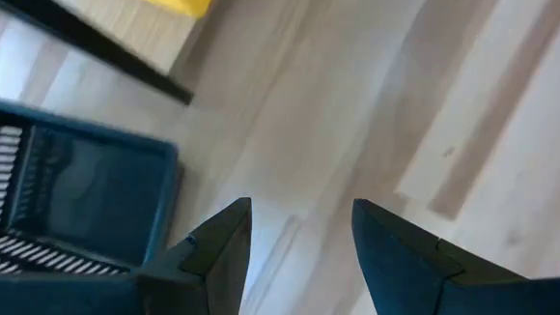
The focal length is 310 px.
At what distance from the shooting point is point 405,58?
0.720 feet

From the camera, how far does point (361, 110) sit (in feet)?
0.725

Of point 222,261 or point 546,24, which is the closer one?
point 222,261

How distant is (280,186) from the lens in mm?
224

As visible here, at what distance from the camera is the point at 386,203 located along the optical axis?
0.218m

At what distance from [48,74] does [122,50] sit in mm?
152

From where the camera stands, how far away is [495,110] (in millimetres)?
213

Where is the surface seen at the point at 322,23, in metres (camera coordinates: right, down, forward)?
(0.030, -0.096, 0.225)

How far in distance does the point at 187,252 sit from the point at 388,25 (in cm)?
21.5

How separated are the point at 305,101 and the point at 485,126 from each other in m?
0.124

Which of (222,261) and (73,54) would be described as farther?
(73,54)

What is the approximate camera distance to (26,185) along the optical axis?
0.240m

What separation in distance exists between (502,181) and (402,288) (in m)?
0.185

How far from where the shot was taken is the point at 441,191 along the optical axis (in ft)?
0.704

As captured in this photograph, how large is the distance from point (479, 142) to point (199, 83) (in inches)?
7.97

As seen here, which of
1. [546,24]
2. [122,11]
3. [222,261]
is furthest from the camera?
[546,24]

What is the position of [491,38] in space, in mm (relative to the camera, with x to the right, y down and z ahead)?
(147, -83, 215)

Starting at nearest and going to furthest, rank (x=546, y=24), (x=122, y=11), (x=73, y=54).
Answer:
(x=122, y=11) < (x=546, y=24) < (x=73, y=54)

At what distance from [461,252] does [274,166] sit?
164 millimetres

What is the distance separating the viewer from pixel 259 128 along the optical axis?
8.93 inches

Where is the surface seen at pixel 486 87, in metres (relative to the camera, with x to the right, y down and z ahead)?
(0.142, -0.048, 0.214)

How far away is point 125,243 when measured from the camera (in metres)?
0.232
